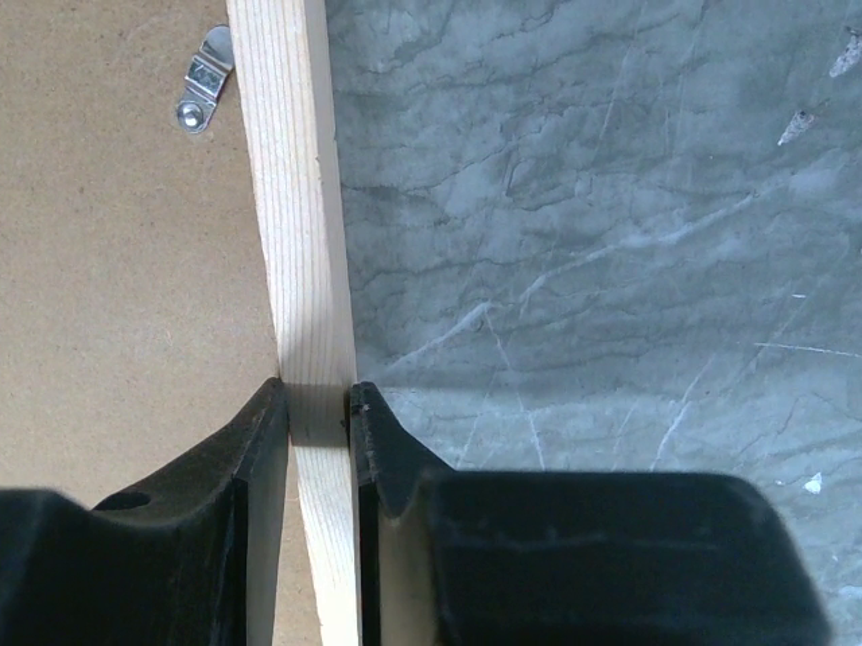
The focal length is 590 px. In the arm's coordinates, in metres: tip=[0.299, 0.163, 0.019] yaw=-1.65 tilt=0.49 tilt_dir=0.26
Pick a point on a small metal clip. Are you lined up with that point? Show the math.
Small metal clip: at (210, 67)
Where the gripper would land: (323, 393)
Offset right in the image ≈ -0.024 m
Offset up in the image ≈ 0.076 m
Image right, in the arm's axes = (cos(yaw), sin(yaw)) = (cos(-1.65), sin(-1.65)) = (-0.079, -0.997)
Image up, in the arm's axes = (-sin(yaw), cos(yaw)) = (0.997, -0.079)
Move = offset right × image right + offset up × image up = -0.024 × (-0.079, -0.997) + 0.076 × (0.997, -0.079) = (0.078, 0.018) m
New position = tip + move = (0.299, 0.163) + (0.078, 0.018) = (0.377, 0.181) m
Distance to move = √(0.078² + 0.018²) = 0.080 m
Lined up (within 0.02 m)? 0.080 ≥ 0.02, so no
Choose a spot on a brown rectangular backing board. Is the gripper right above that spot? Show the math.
Brown rectangular backing board: at (19, 342)
Where the gripper would land: (323, 393)
Offset right in the image ≈ -0.087 m
Offset up in the image ≈ 0.007 m
Image right, in the arm's axes = (cos(yaw), sin(yaw)) = (cos(-1.65), sin(-1.65)) = (-0.079, -0.997)
Image up, in the arm's axes = (-sin(yaw), cos(yaw)) = (0.997, -0.079)
Move = offset right × image right + offset up × image up = -0.087 × (-0.079, -0.997) + 0.007 × (0.997, -0.079) = (0.014, 0.086) m
New position = tip + move = (0.299, 0.163) + (0.014, 0.086) = (0.313, 0.249) m
Distance to move = √(0.014² + 0.086²) = 0.087 m
Lined up (within 0.02 m)? 0.087 ≥ 0.02, so no
